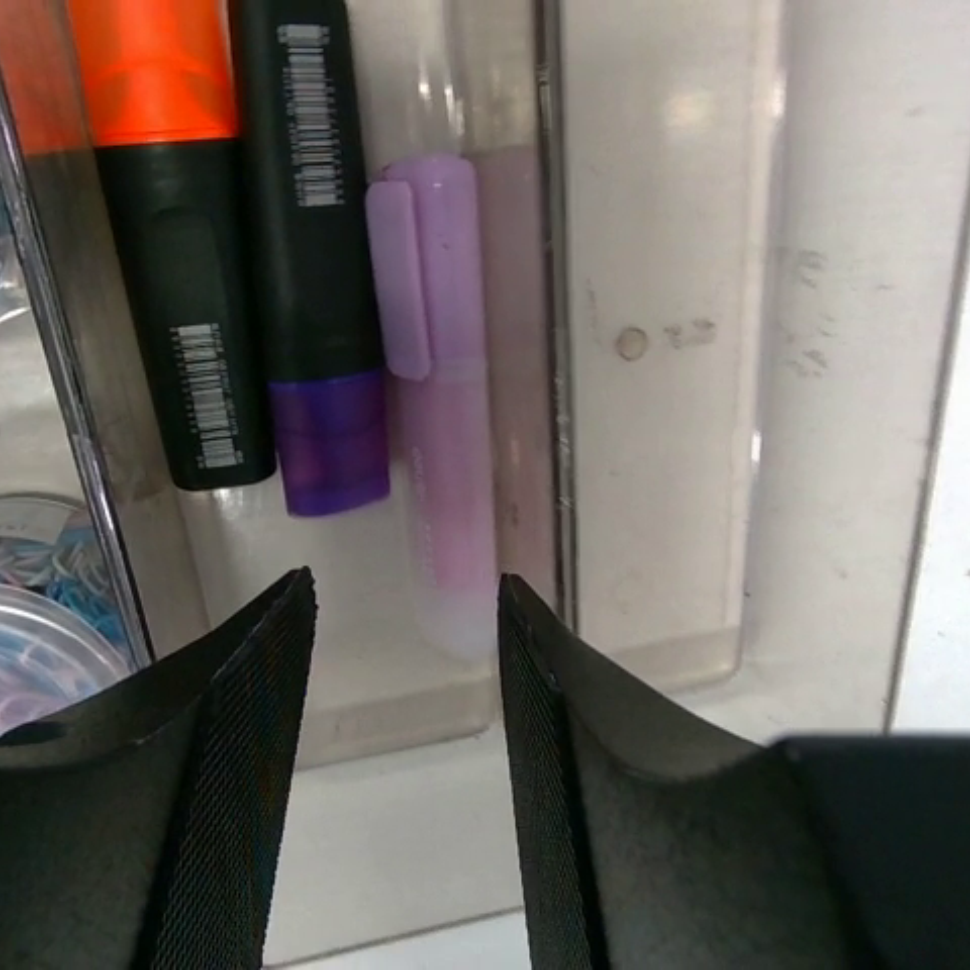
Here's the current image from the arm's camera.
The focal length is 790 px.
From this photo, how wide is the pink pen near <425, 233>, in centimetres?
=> Approximately 2.0 cm
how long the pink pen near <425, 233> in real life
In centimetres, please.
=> Approximately 11.9 cm
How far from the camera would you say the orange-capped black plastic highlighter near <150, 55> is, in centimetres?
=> Approximately 14.2 cm
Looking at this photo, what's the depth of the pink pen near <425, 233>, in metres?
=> Approximately 0.160 m
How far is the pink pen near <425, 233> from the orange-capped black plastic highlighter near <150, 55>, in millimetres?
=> Approximately 59 mm
